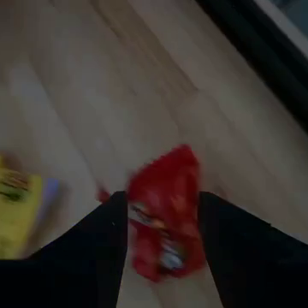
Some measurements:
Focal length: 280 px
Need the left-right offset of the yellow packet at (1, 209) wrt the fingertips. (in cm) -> The arm's lateral step to align the jaws with the yellow packet at (1, 209) is 10.2 cm to the left.
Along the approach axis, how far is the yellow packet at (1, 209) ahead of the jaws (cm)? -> The remaining forward travel before the fingers are even with the yellow packet at (1, 209) is 6.3 cm.
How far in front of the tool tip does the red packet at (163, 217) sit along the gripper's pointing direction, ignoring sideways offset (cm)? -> The along-axis distance from the fingertips to the red packet at (163, 217) works out to 2.7 cm.
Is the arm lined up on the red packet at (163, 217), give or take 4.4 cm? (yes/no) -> Yes
